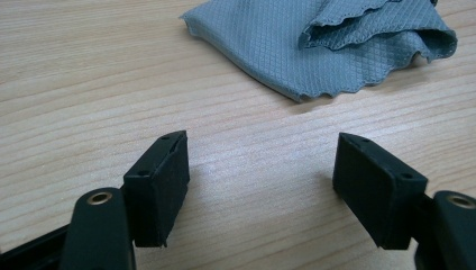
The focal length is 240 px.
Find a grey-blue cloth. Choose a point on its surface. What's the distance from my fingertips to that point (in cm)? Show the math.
Where the fingertips would meet: at (258, 151), depth ≈ 11.4 cm
Grey-blue cloth: at (316, 47), depth ≈ 13.9 cm
Forward = object depth - fingertip depth = 13.9 - 11.4 = 2.5 cm
Right of the fingertips ≈ 3.5 cm
Down from the fingertips ≈ -5.7 cm
Straight-line distance = sqrt(forward^2 + right^2 + down^2) = sqrt(2.5^2 + 3.5^2 + (-5.7)^2) = 7.1 cm
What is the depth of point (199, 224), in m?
0.097
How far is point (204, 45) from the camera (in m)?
0.149
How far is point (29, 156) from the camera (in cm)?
11.1
